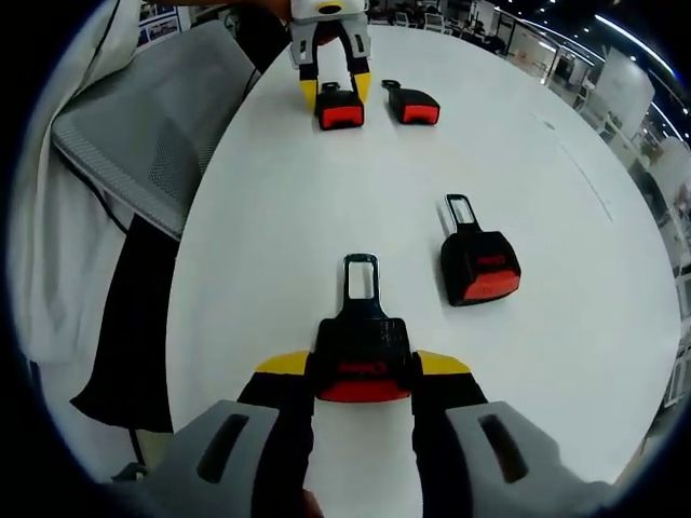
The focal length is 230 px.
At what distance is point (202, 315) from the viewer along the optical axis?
13.5cm

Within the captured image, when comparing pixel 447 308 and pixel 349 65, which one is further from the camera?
pixel 349 65

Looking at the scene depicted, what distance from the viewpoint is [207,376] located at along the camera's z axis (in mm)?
116

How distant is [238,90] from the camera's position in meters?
0.300

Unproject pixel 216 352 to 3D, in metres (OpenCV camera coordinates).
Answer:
(-0.090, 0.063, 0.124)

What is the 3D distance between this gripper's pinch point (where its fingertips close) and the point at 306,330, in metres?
0.038

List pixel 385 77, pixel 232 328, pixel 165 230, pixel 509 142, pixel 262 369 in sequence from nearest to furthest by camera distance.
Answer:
pixel 262 369 < pixel 232 328 < pixel 165 230 < pixel 509 142 < pixel 385 77

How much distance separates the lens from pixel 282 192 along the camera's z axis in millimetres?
187

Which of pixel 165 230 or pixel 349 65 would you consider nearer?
pixel 165 230

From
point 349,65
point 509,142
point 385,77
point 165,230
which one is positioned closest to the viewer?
point 165,230

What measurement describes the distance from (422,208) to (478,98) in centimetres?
35.2

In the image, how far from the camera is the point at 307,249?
6.34 inches

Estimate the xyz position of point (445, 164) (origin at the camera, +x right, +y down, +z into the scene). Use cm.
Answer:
(9.7, -9.8, 21.1)

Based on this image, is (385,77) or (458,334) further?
(385,77)

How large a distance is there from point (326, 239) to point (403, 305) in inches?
2.83

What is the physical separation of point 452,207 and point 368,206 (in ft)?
0.232

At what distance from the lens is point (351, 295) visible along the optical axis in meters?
0.146

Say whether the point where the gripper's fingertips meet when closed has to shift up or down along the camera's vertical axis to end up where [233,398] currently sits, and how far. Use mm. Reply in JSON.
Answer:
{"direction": "down", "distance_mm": 27}

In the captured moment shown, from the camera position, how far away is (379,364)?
0.345ft

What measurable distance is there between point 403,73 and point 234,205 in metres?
0.413

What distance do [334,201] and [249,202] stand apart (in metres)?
0.075

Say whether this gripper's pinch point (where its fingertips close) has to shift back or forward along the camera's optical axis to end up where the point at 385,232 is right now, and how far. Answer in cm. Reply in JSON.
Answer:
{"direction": "forward", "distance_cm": 4.3}

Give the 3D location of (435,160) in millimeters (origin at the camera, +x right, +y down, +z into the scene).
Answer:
(88, -103, 213)

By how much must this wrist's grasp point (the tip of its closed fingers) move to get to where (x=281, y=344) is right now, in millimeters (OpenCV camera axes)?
(-48, -8, 4)

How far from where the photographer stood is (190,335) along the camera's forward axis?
5.02 inches

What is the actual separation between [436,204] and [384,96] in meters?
0.225

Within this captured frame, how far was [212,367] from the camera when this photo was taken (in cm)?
11.9
